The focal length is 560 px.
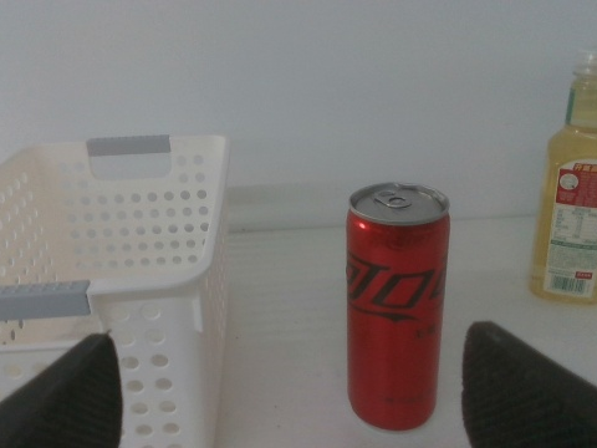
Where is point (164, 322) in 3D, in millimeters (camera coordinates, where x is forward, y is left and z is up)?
(256, 61, -45)

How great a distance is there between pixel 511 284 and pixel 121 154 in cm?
36.6

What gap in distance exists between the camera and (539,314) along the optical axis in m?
0.47

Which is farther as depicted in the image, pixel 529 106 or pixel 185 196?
pixel 529 106

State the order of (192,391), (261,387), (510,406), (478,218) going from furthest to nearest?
(478,218)
(261,387)
(192,391)
(510,406)

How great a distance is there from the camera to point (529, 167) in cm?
63.1

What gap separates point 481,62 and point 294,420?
400mm

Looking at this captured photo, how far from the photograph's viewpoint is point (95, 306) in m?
0.24

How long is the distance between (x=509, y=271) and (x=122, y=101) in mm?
413

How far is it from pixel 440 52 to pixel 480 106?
0.07m

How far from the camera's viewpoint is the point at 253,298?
51.3 centimetres

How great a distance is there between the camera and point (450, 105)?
593 mm

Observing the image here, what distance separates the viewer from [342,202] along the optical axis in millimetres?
637

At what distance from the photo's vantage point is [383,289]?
298 millimetres

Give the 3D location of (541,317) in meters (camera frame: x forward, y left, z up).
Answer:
(0.469, -0.199, -0.077)

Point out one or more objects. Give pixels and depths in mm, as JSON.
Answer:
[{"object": "basket wall", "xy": [163, 299], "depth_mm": 249}]

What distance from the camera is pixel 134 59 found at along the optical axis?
0.55 m

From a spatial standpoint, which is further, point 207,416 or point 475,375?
point 207,416
